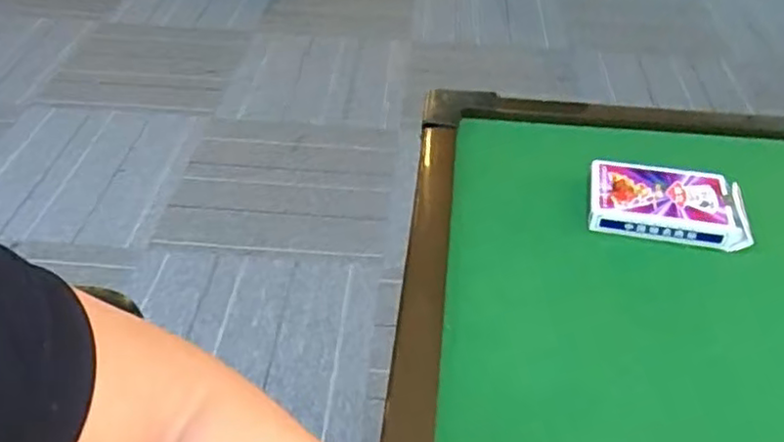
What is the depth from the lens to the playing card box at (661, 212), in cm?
46.0
